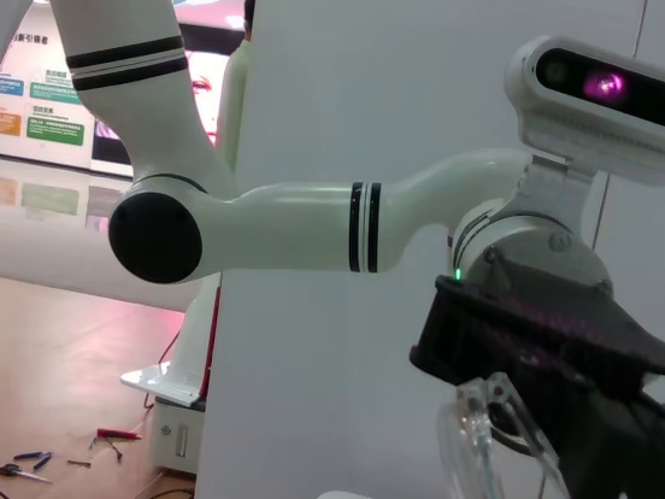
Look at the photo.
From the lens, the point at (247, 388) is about 85.1 centimetres away.
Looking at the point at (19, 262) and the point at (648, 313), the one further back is the point at (19, 262).
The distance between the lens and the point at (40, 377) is 283.2 centimetres.
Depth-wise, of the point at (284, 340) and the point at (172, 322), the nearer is the point at (284, 340).
